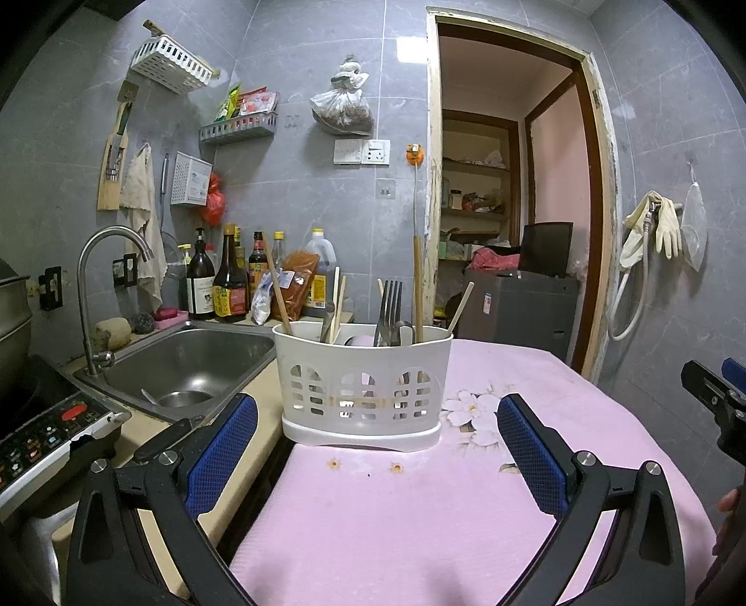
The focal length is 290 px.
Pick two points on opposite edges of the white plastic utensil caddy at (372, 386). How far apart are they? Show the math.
Real size ≈ 17.4 cm
Edge pixels: (280, 383), (443, 390)
Size in pixels = √((443 − 280)² + (390 − 383)²) = 163 px
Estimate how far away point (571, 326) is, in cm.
123.2
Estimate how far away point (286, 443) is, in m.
0.32
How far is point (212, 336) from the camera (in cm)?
65.3
